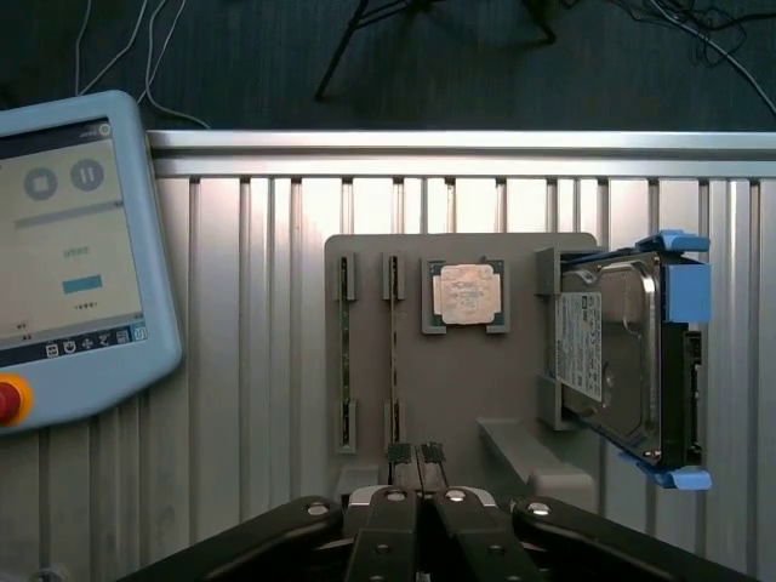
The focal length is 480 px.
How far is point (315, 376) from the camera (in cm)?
37.0
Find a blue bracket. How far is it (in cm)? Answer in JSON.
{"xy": [688, 478], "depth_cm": 20.7}
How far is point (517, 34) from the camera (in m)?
1.190
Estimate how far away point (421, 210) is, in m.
0.373
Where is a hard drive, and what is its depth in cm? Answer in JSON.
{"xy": [628, 382], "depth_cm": 23.7}
